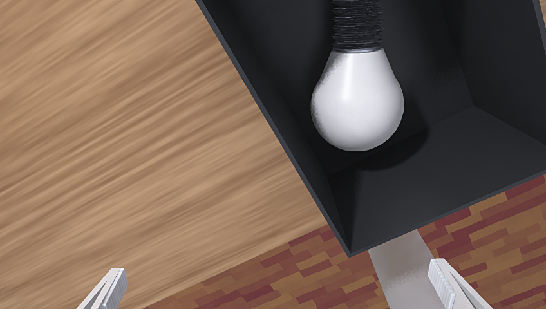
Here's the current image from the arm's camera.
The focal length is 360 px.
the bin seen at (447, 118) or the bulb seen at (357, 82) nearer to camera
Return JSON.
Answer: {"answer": "bulb"}
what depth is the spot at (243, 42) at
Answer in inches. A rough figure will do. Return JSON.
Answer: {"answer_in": 7}
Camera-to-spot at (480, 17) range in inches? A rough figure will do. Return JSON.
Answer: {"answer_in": 7}
